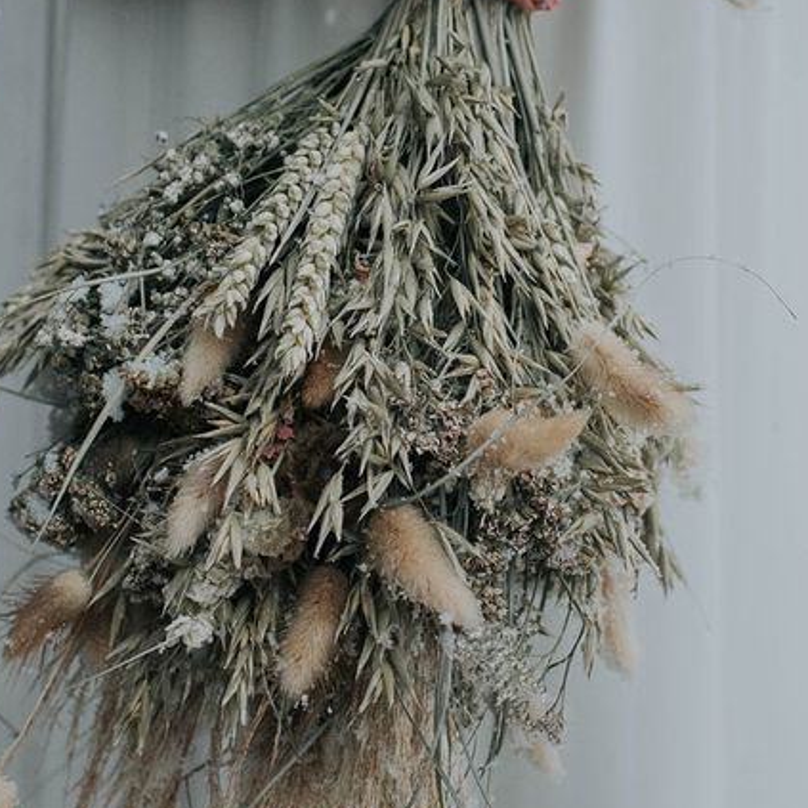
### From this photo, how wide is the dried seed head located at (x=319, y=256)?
13 millimeters.

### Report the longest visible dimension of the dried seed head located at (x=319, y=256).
78 millimeters.

